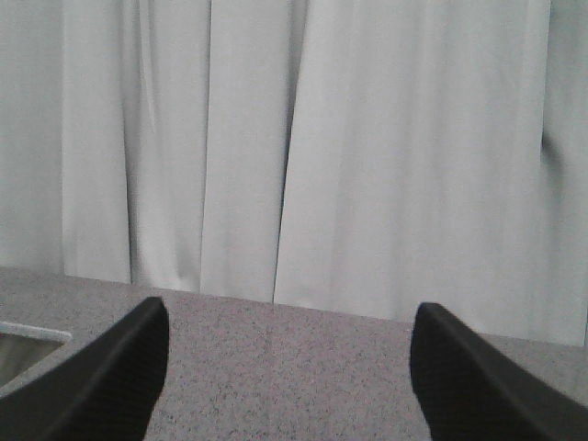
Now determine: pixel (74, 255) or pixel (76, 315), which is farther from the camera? Pixel (74, 255)
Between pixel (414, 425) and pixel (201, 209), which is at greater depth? Pixel (201, 209)
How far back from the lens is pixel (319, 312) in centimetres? 67.3 centimeters
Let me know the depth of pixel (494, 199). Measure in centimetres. 61.4 centimeters
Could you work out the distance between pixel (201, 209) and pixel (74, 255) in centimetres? 23.6 centimeters
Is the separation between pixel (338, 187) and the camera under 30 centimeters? No
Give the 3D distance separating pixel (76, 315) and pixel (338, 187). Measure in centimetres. 39.6 centimeters
